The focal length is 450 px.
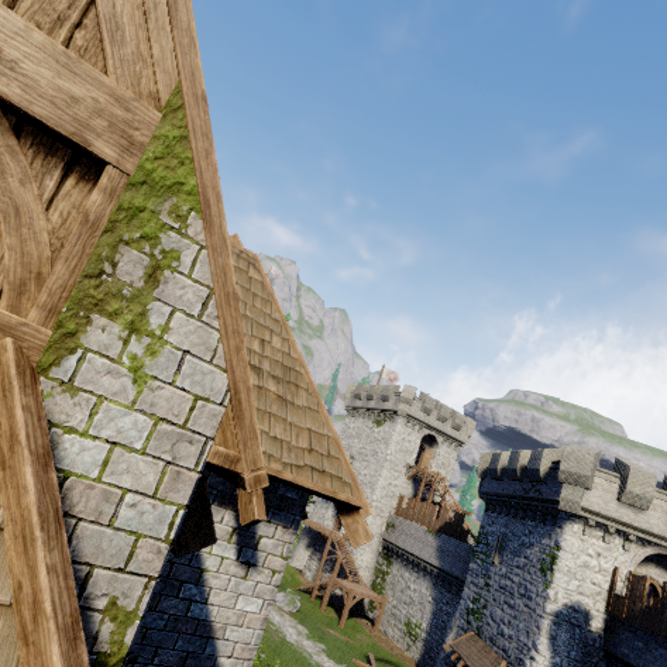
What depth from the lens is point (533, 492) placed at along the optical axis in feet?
86.7

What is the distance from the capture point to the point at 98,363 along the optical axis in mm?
2060

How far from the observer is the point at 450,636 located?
1162 inches

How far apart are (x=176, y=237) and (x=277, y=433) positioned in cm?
375

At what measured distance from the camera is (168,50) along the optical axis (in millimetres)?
2424

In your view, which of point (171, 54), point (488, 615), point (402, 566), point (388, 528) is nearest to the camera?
point (171, 54)

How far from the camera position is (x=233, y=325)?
8.07 ft

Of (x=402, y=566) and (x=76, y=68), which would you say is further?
(x=402, y=566)

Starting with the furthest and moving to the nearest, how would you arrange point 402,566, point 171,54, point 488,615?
point 402,566
point 488,615
point 171,54

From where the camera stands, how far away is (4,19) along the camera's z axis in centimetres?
199

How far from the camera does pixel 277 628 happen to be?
103 feet

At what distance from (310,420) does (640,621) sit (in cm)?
2255

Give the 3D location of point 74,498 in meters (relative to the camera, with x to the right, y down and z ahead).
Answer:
(-1.22, 0.77, 1.94)

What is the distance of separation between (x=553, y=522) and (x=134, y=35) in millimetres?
27621

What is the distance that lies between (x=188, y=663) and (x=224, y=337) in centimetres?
481

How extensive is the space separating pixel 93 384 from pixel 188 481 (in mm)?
692

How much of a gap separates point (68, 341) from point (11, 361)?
0.83 feet

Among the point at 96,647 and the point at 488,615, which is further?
the point at 488,615

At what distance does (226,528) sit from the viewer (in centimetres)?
539

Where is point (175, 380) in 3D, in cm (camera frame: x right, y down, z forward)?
(-83, 25, 226)

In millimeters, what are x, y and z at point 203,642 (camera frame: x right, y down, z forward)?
(-1585, 3761, 5092)

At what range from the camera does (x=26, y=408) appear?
1.74 metres
